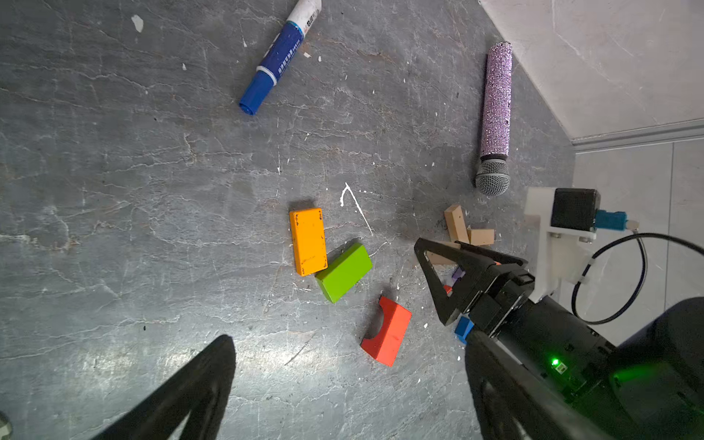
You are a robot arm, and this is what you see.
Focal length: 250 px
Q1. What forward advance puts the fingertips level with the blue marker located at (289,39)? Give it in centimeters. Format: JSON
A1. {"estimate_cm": 19.4}

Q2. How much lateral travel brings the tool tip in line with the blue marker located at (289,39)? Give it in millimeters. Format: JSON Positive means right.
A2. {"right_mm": -51}

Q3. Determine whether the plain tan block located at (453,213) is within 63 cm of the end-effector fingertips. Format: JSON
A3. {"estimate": true}

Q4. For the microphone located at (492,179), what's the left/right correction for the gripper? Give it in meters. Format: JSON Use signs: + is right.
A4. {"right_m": 0.226}

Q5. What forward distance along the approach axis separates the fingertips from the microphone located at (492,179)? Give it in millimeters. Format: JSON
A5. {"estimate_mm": 301}

